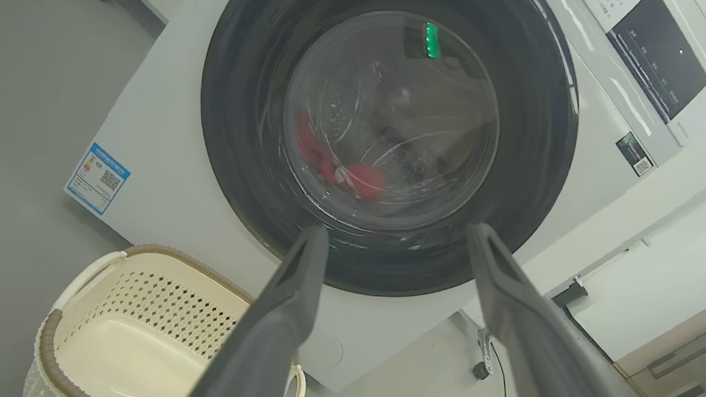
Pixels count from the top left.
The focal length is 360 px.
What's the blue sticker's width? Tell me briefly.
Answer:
To grasp the blue sticker, the gripper must open about 6.3 cm.
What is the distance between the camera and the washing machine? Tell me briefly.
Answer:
The washing machine appears at a camera distance of 47.2 cm.
